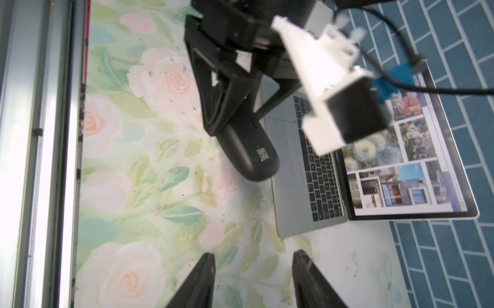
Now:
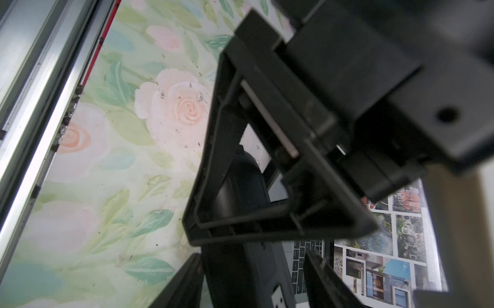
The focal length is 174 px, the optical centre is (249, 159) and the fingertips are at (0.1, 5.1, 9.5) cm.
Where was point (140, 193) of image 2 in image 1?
[157, 156]
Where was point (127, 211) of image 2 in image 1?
[151, 172]
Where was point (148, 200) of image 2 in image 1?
[165, 161]
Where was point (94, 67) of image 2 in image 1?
[88, 64]
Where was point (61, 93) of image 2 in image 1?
[71, 92]
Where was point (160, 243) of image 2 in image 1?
[185, 193]
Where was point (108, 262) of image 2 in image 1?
[148, 212]
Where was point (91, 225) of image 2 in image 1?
[127, 186]
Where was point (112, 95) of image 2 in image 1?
[109, 83]
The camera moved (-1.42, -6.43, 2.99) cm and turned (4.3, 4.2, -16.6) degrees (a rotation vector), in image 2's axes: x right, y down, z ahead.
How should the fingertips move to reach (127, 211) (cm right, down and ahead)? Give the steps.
Match in image 1: (151, 172)
Lens distortion: small
With the camera's turn undone = (151, 172) rotated by (-4.3, -4.2, 16.6) degrees = (132, 154)
Parallax in y = 154 - 211 = -57 px
Pixels from centre = 154 - 159 = -5 px
Depth = (focal length * move down - pixels from centre * move ahead) / parallax = (174 * (-6.43) - (-5) * 2.99) / (-57) = (-1118.82 - (-14.95)) / (-57) = -1103.87 / (-57) = 19.4 cm
Right of the camera ≈ -13.7 cm
Down from the camera ≈ 5.5 cm
Offset = (right, down, depth) - fingertips = (-13.7, 5.5, 19.4) - (0.1, 5.1, 9.5) = (-13.8, 0.4, 9.9) cm
Between the fingers? no
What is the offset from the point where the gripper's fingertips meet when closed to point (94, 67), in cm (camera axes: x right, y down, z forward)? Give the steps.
Match in image 1: (88, 64)
Lens distortion: small
With the camera's turn undone = (88, 64) rotated by (-4.3, -4.2, 16.6) degrees = (105, 31)
Parallax in y = 31 - 67 = -36 px
Pixels from centre = 31 - 159 = -128 px
Depth = (focal length * move down - pixels from centre * move ahead) / parallax = (174 * (-6.43) - (-128) * 2.99) / (-36) = (-1118.82 - (-382.72)) / (-36) = -736.1 / (-36) = 20.4 cm
Right of the camera ≈ -18.3 cm
Down from the camera ≈ -10.2 cm
Offset = (right, down, depth) - fingertips = (-18.3, -10.2, 20.4) - (0.1, 5.1, 9.5) = (-18.4, -15.3, 10.9) cm
Between the fingers? no
